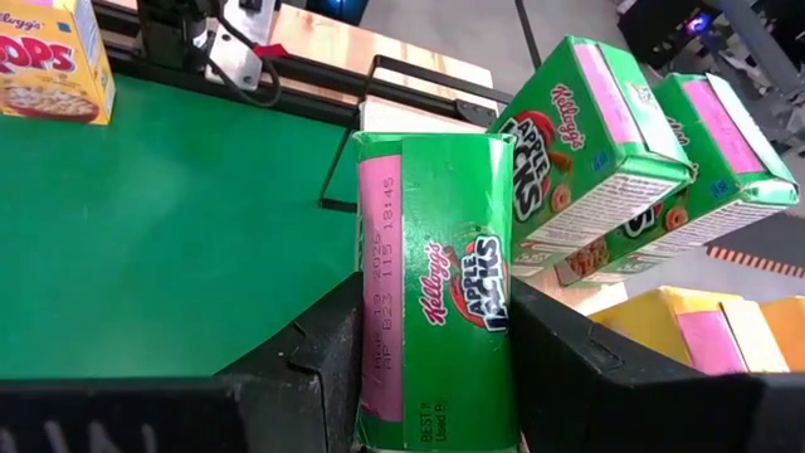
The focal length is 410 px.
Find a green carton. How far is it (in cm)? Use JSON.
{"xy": [601, 162], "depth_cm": 15.7}
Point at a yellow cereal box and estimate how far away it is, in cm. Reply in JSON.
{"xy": [57, 83], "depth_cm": 31.4}
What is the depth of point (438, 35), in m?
2.139
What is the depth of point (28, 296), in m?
0.283
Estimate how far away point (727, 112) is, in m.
0.192
